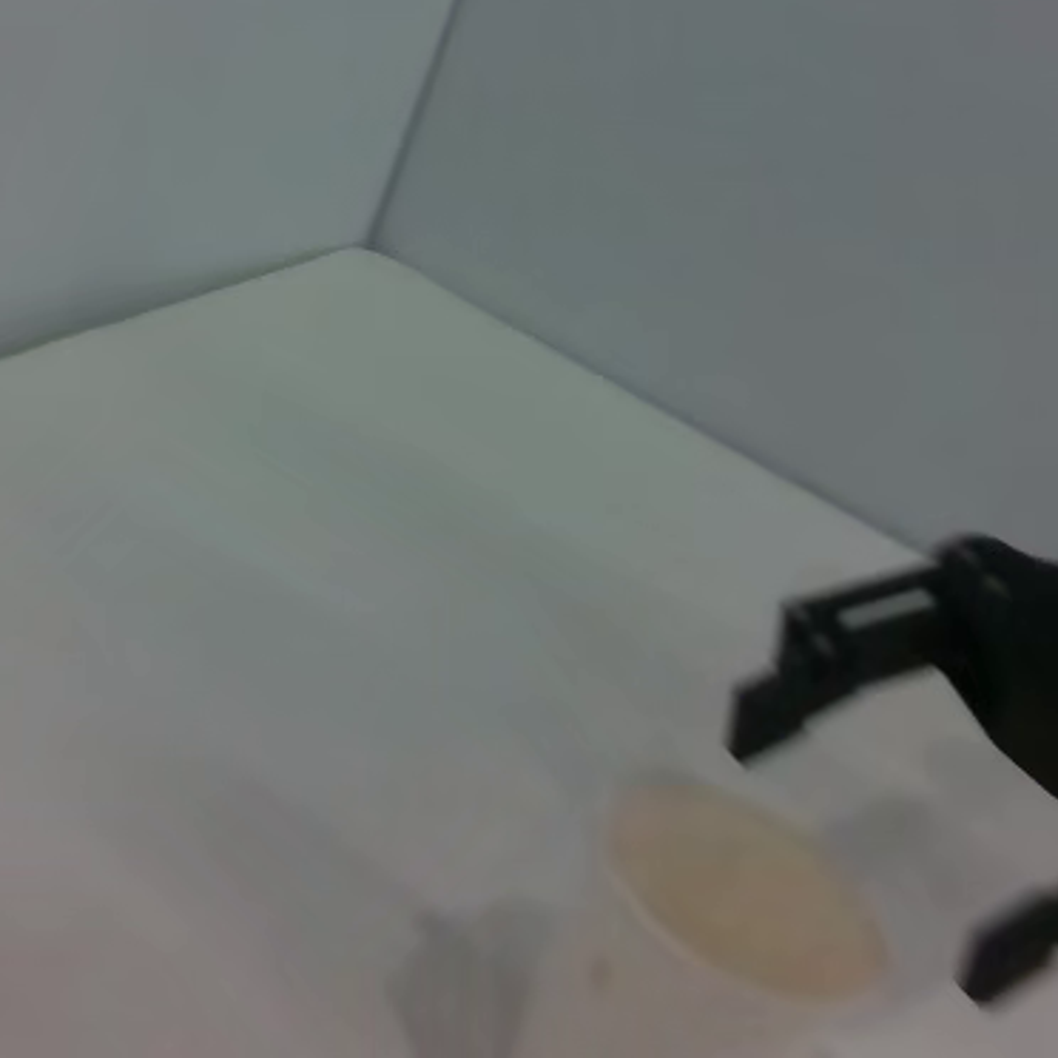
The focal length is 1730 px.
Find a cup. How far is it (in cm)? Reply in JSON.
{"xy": [718, 942], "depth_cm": 40.8}
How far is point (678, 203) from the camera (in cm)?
81.5
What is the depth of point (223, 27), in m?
0.68
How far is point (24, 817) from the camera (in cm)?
45.1
